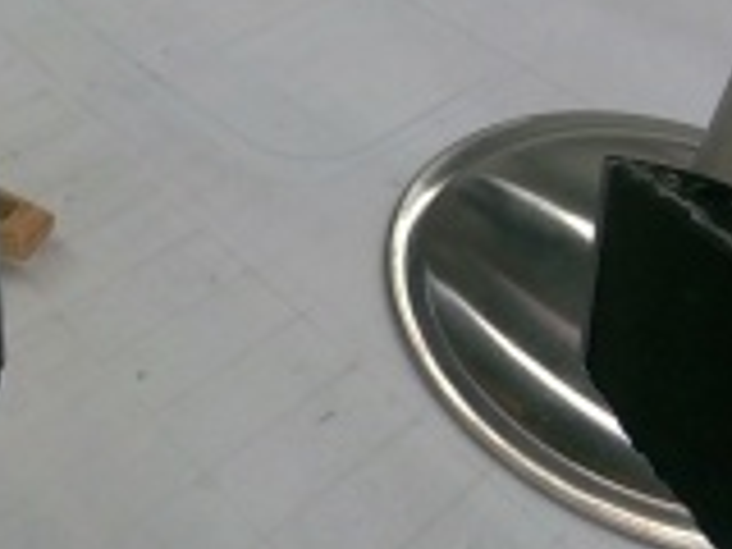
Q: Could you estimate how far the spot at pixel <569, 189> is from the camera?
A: 28.9 centimetres
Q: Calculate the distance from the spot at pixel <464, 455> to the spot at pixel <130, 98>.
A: 15.2 centimetres
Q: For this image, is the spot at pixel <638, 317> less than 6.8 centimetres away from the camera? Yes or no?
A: No
